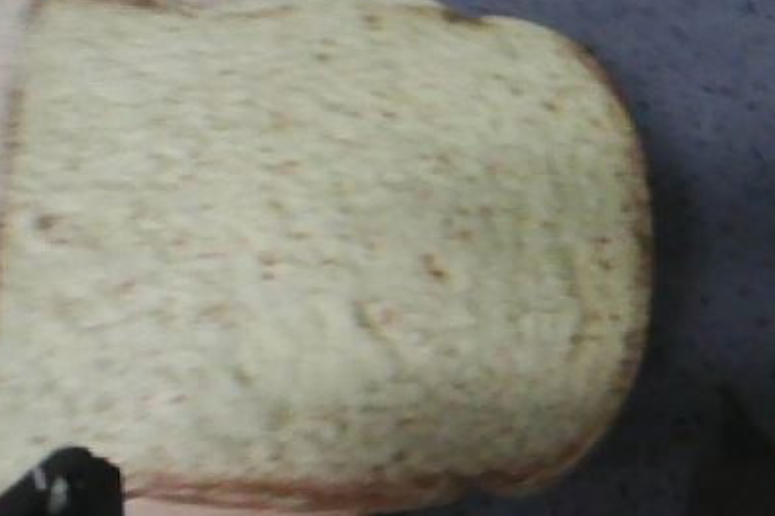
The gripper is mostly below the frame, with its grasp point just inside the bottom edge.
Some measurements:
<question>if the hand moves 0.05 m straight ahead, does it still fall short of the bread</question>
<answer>yes</answer>
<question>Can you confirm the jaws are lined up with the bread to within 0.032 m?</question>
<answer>yes</answer>
